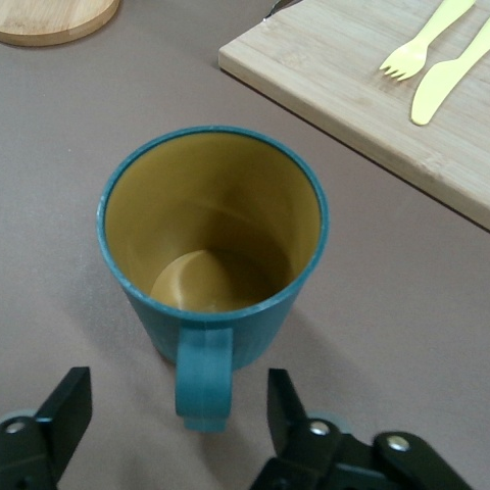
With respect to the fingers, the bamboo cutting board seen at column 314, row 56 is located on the right.
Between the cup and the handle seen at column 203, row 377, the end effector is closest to the handle.
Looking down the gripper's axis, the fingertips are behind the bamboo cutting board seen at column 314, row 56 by 6.6 inches.
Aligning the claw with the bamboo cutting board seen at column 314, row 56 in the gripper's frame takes 3.9 inches to the right and 8.0 inches up.
